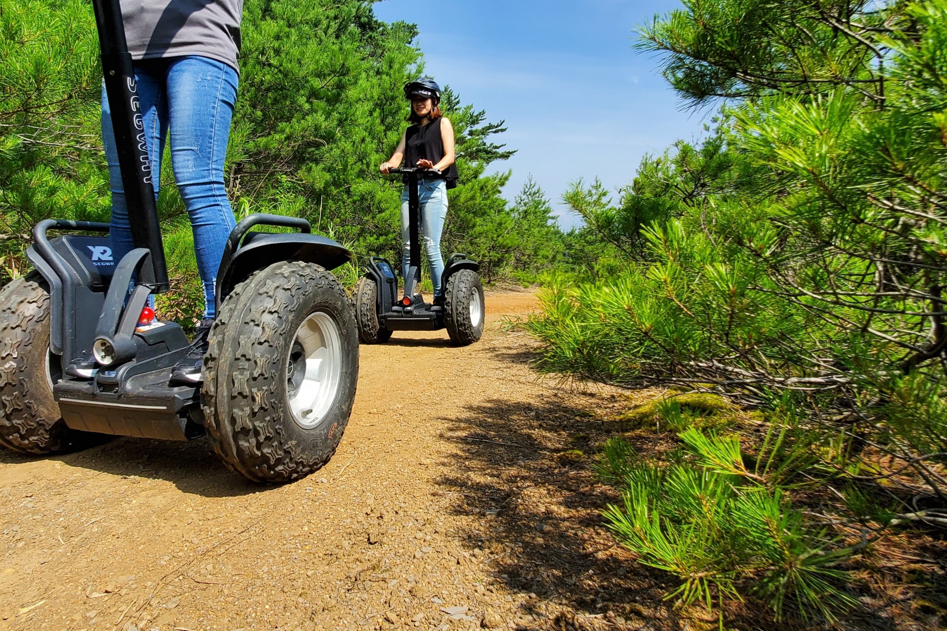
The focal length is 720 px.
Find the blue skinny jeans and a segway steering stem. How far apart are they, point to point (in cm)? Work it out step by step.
Blue skinny jeans: pixel (192, 152), depth ≈ 180.8 cm
Segway steering stem: pixel (113, 70), depth ≈ 169.9 cm
Difference across the image ≈ 23.6 cm
Depth difference = 180.8 − 169.9 = 10.9 cm
Distance = √(difference across the image² + depth difference²) = √(23.6² + 10.9²) = 26.0 cm
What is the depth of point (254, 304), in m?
1.594
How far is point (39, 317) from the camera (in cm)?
172.1
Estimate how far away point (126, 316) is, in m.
1.667
